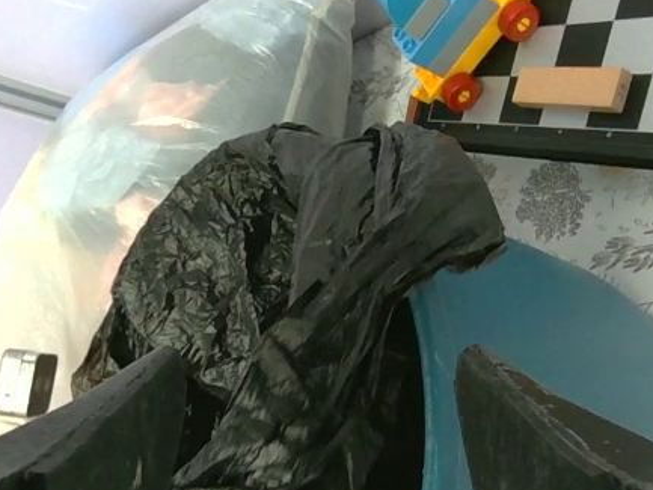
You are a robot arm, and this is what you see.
The small brown block at 590,89 is the target; the vertical direction the teal trash bin at 527,308 needs to travel in the image is up.
As viewed by the camera, the gripper fingers sit, relative to the teal trash bin at 527,308, on the left.
Relative to the gripper, the small brown block at 590,89 is on the right.
To place the small brown block at 590,89 at the black trash bag at 305,225, the robot would have to move it horizontally to the left in the image.
Looking at the image, the teal trash bin at 527,308 is positioned relative to the black trash bag at 305,225 in this vertical direction: down.
the depth move for the teal trash bin at 527,308 to reach the small brown block at 590,89, relative to the camera, is farther
the black trash bag at 305,225 is the destination; in depth from the camera, the small brown block at 590,89 goes closer
